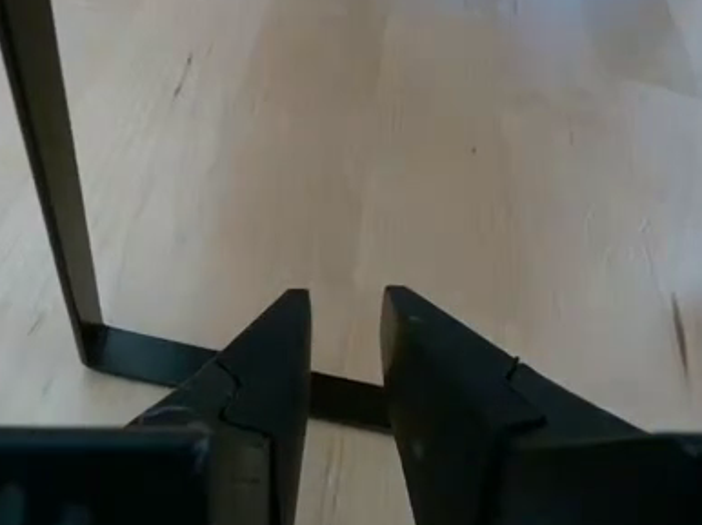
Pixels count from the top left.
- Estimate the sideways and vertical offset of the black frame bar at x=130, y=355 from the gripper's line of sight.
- The sideways and vertical offset from the gripper's axis to the black frame bar at x=130, y=355 is 0.049 m to the left and 0.022 m down.
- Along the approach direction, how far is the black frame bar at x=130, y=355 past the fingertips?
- The along-axis distance from the fingertips to the black frame bar at x=130, y=355 works out to 0.022 m.
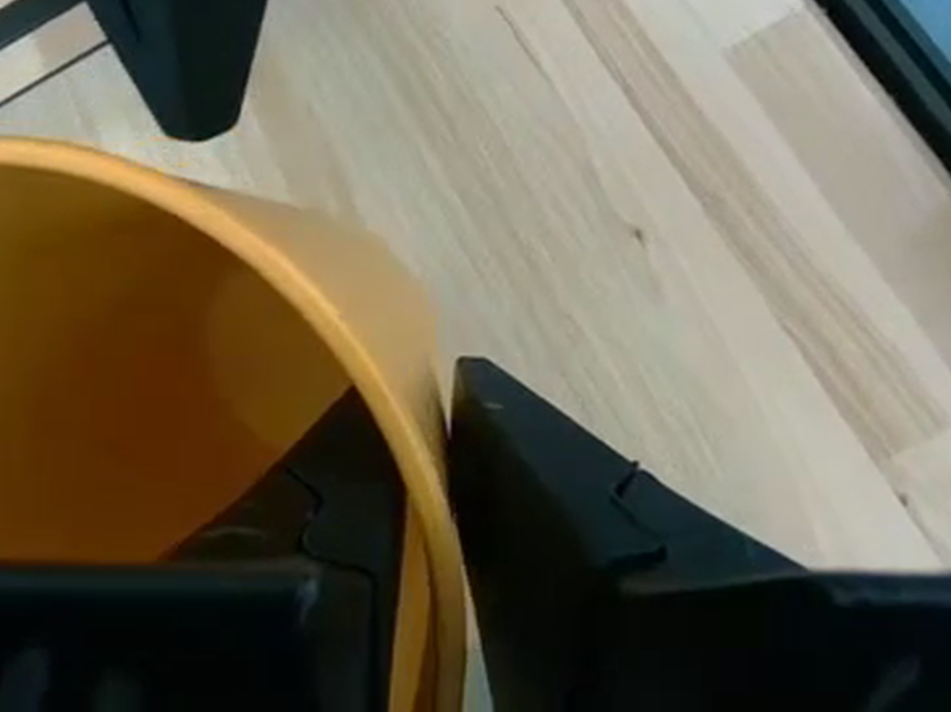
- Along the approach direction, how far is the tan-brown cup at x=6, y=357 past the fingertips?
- The along-axis distance from the fingertips to the tan-brown cup at x=6, y=357 works out to 0.024 m.
